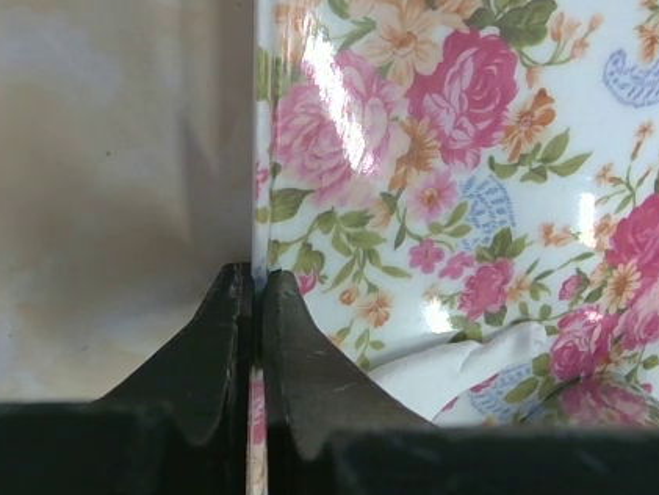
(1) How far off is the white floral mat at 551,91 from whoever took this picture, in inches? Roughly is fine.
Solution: roughly 7 inches
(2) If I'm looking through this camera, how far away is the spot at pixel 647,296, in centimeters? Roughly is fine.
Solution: roughly 22 centimeters
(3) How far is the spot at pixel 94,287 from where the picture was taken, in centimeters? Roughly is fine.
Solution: roughly 13 centimeters
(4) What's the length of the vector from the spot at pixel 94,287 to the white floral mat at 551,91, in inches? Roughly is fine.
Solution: roughly 5 inches
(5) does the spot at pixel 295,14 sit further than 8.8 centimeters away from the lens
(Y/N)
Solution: Y
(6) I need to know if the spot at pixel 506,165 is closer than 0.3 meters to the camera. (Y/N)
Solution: Y
